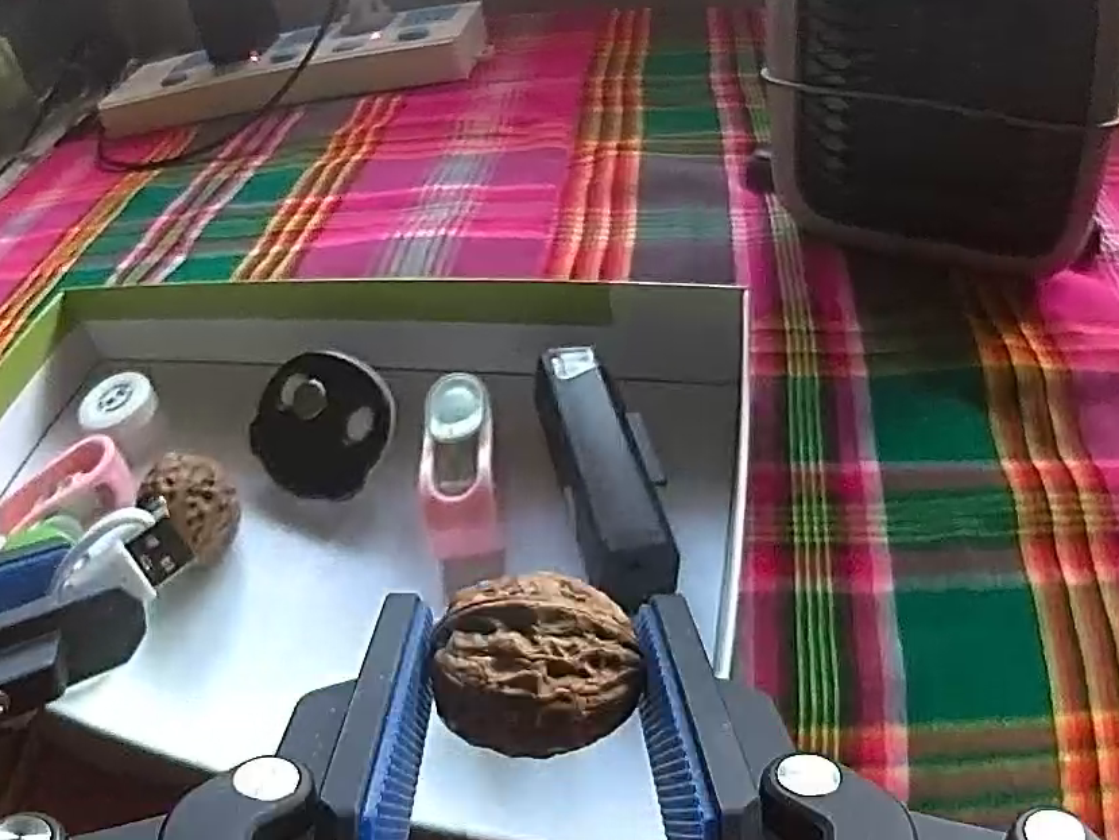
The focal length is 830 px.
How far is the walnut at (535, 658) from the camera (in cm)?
11.3
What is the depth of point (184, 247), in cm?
34.8
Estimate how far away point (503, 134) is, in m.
0.38
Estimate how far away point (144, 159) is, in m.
0.45
